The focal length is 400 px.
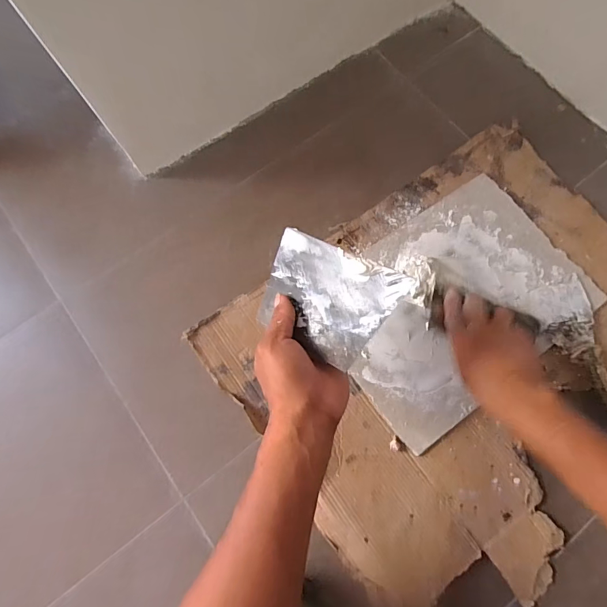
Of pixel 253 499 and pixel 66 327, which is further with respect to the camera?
pixel 66 327

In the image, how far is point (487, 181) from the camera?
562mm

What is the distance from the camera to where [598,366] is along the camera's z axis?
1.518ft

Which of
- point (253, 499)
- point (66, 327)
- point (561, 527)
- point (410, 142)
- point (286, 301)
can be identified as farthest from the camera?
point (410, 142)

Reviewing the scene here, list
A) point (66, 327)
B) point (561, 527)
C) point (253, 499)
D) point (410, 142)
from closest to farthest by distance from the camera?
point (253, 499) < point (561, 527) < point (66, 327) < point (410, 142)

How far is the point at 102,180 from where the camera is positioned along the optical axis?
61.0 centimetres

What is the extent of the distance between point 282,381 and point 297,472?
0.070 meters

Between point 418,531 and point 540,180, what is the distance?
0.491m

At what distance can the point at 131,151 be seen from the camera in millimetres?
555

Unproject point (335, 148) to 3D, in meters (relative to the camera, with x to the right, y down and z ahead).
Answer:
(0.049, -0.229, 0.590)

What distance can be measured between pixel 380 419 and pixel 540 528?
0.680 ft

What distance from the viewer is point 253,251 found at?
55.8 centimetres

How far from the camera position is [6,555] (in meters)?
0.512

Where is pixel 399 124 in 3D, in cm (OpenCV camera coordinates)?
(14.4, -26.7, 58.9)

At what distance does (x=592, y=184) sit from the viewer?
567 millimetres

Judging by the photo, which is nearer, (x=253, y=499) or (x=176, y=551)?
(x=253, y=499)

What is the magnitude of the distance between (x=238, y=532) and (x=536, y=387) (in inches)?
11.25

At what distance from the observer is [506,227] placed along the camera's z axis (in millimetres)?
536

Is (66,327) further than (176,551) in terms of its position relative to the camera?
Yes

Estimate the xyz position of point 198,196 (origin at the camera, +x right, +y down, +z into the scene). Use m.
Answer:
(-0.152, -0.156, 0.598)

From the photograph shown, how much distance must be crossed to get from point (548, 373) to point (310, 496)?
34.6 cm

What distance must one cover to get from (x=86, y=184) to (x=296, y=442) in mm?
514

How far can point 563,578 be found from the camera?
422 mm
